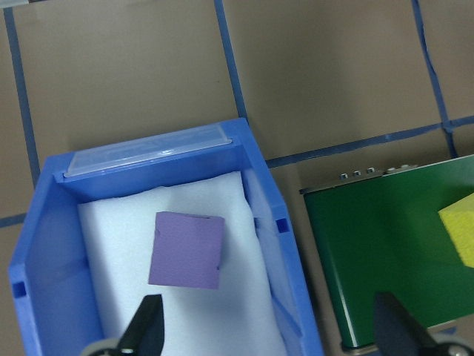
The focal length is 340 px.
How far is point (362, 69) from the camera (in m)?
0.414
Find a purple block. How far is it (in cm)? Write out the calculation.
Position in the image: (186, 250)
Edges: (183, 287), (191, 214)
Size in pixels = sqrt((191 - 183)^2 + (287 - 214)^2) = 73 px
True size ≈ 6.1 cm
Depth = focal length * true size / size in pixels = 340 * 6.1 / 73 = 28.4 cm
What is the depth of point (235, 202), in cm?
35.8
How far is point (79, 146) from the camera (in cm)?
38.2
